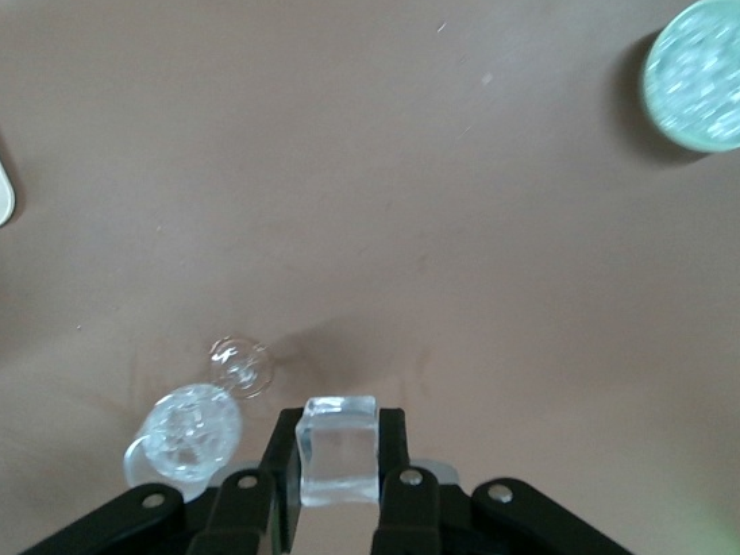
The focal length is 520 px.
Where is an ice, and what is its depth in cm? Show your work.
Position in the image: (338, 427)
Edges: (336, 397), (339, 501)
Span in the image = sqrt((339 - 336)^2 + (501 - 397)^2) = 104 px
Real span: about 2.9 cm
Distance = focal length * real span / span in the image = 520 * 2.9 / 104 = 14.5 cm
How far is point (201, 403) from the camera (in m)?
0.45
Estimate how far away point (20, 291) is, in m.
0.58
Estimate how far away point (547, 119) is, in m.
0.53
